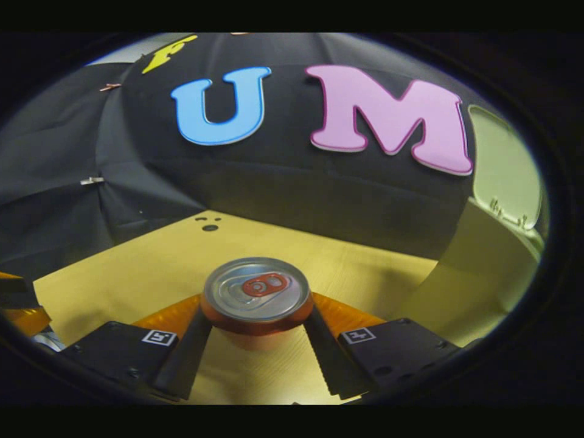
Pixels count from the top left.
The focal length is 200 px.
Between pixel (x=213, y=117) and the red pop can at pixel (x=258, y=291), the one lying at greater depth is pixel (x=213, y=117).
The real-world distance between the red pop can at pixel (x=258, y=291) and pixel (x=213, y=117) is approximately 20.3 inches.
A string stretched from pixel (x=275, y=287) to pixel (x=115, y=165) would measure 33.4 inches.
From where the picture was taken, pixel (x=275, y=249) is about 20.7 inches away.
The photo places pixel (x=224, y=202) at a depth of 25.6 inches.
